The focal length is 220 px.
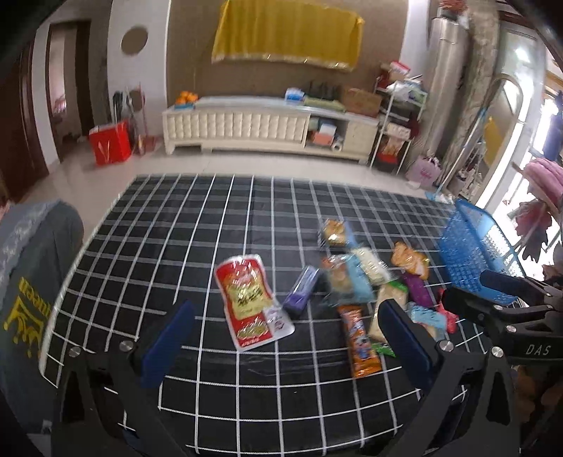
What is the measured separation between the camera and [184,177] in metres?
0.522

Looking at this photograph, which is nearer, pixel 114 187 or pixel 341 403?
pixel 341 403

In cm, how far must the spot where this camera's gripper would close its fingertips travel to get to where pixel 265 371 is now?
17.5

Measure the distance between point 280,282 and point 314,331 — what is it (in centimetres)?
9.4

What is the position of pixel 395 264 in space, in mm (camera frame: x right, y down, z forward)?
(223, 57, 391)

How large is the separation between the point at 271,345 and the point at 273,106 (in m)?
1.565

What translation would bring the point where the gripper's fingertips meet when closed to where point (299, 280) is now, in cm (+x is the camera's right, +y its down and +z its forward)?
(2.2, 3.3, 19.1)

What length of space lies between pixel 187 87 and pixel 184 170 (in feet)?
2.911

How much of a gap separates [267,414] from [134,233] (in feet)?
1.317

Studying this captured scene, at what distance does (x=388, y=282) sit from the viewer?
0.330 m

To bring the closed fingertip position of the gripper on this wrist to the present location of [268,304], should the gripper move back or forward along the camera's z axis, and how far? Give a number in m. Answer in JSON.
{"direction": "forward", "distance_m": 0.162}

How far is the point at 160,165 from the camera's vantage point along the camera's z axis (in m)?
1.423

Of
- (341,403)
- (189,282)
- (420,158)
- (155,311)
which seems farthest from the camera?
(420,158)

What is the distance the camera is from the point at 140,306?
0.264 meters

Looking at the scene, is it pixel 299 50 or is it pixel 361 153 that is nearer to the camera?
pixel 299 50

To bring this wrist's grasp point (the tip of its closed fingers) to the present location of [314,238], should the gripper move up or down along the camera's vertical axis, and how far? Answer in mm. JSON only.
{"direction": "up", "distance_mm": 29}

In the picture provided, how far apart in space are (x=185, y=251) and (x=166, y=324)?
0.304 m

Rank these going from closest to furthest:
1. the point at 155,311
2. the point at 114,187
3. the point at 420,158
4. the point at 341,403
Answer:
the point at 341,403 → the point at 155,311 → the point at 114,187 → the point at 420,158

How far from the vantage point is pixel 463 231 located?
344 mm

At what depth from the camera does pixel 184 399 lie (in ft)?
0.613

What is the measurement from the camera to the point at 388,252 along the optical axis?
414 millimetres

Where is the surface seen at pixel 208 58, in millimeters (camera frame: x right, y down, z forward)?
(-650, -1511, 1283)

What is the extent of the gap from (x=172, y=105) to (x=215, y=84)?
0.474 m

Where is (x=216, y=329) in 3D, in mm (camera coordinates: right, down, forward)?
(-95, 129, 267)

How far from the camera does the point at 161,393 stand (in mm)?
184

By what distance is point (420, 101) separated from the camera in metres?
1.267

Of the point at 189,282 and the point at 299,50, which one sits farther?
the point at 299,50
